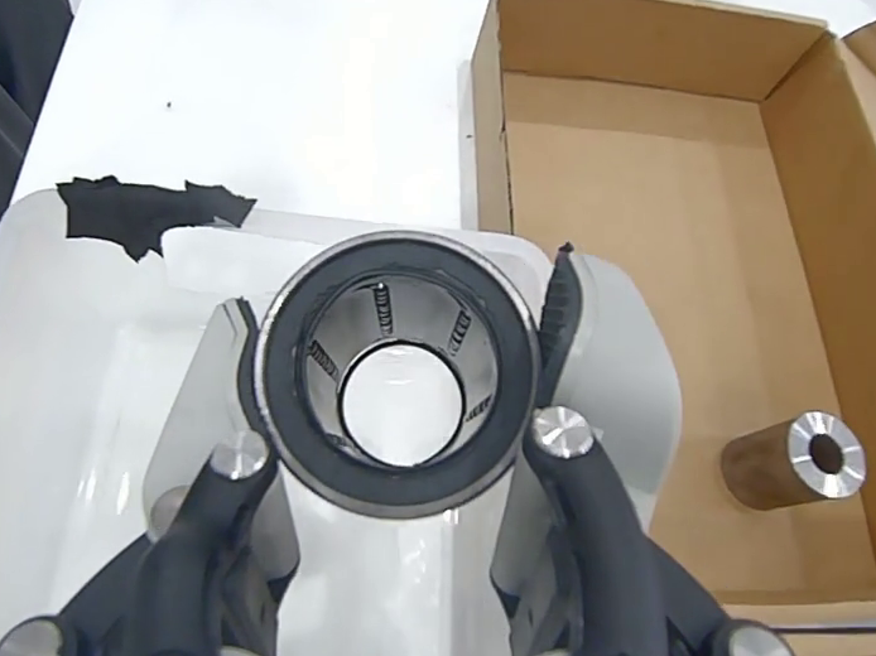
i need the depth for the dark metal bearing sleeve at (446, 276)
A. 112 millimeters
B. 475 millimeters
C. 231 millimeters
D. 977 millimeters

A

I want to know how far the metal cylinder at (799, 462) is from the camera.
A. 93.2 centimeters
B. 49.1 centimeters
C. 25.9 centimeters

C

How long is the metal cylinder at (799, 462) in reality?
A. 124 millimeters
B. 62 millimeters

B

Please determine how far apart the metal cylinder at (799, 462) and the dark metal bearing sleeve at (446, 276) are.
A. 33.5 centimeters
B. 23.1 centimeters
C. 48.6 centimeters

B

